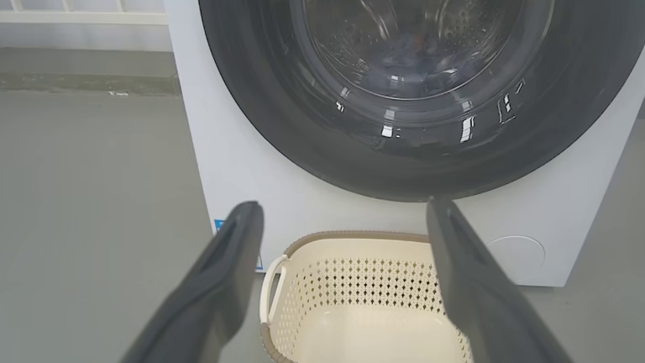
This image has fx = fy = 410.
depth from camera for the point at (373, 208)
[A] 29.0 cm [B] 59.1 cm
B
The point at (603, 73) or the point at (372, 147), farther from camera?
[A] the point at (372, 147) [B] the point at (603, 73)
A
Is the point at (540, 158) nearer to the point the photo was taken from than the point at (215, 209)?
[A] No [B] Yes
B
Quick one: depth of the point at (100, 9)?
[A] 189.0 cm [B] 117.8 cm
B
